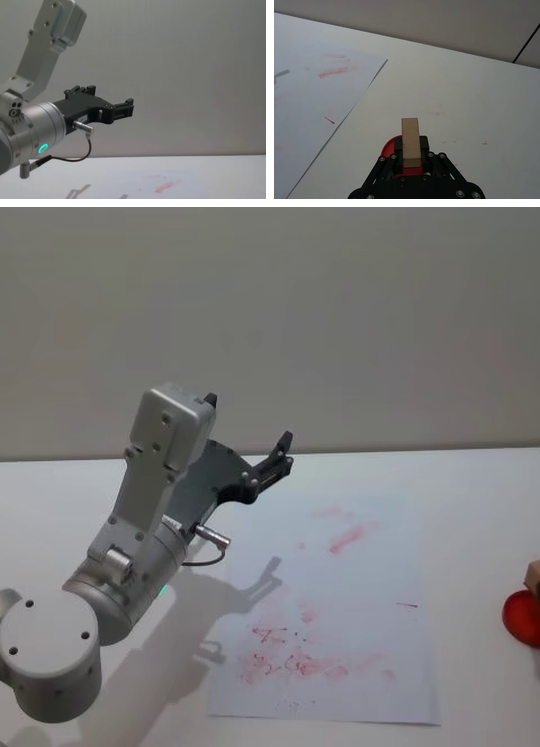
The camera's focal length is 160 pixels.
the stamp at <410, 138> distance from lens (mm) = 162
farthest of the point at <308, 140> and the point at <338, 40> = point at <338, 40>
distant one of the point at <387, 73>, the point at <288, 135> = point at <387, 73>
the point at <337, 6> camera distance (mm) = 380
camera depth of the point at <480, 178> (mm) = 207
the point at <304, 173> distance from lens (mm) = 200
